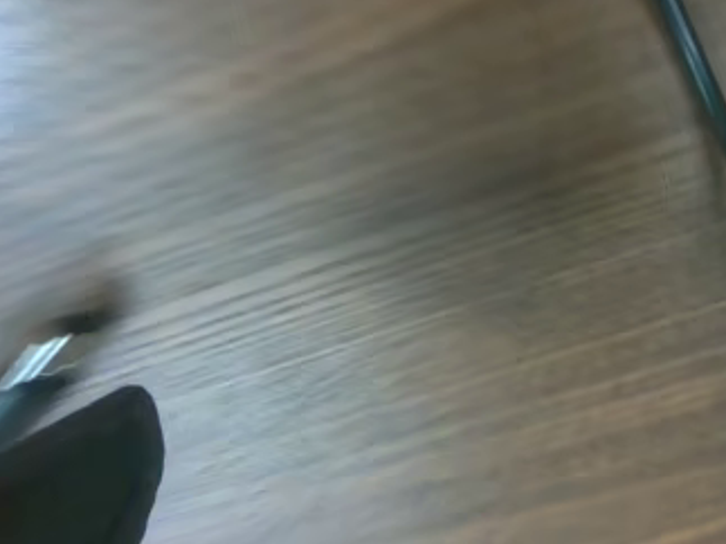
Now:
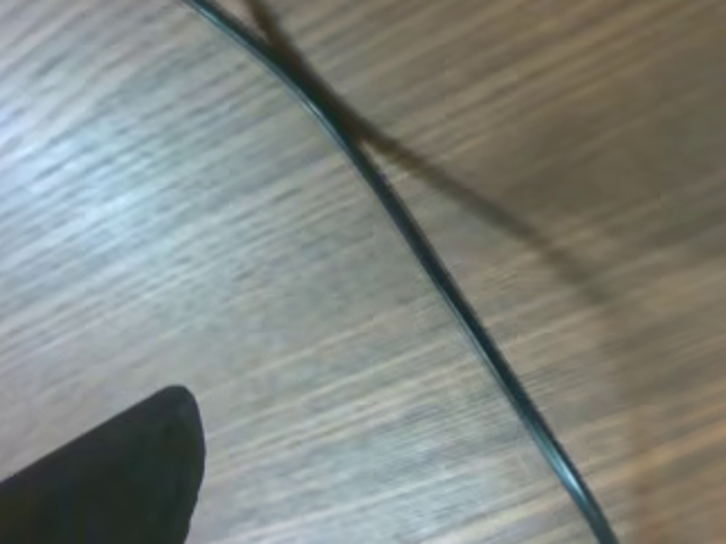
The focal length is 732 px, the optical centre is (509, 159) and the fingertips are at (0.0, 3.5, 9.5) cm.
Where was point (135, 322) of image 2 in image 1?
[403, 298]
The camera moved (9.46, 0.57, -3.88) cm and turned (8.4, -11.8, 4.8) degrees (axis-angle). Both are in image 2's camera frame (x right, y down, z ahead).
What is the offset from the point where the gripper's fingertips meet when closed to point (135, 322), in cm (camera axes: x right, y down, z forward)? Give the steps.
Same point in image 1: (403, 298)
Lens distortion: small
Without the rotation = (403, 298) rotated by (-8.4, 11.8, -4.8) degrees = (570, 414)
Shift in x = 570 - 135 = 435 px
Pixels from centre = 570 - 509 = 61 px
Depth = (focal length × move right - pixels from centre × move ahead) / shift = (732 × 9.46 - 61 × (-3.88)) / 435 = (6924.72 - (-236.68)) / 435 = 7161.4 / 435 = 16.5 cm
Right of the camera = (x - centre x) × depth / focal length = (135 - 509) × 16.5 / 732 = -8.4 cm
Down from the camera = (y - centre y) × depth / focal length = (322 - 159) × 16.5 / 732 = 3.7 cm
Offset = (right, down, depth) - fingertips = (-8.4, 3.7, 16.5) - (0.0, 3.5, 9.5) = (-8.4, 0.2, 7.0) cm
Between the fingers? no
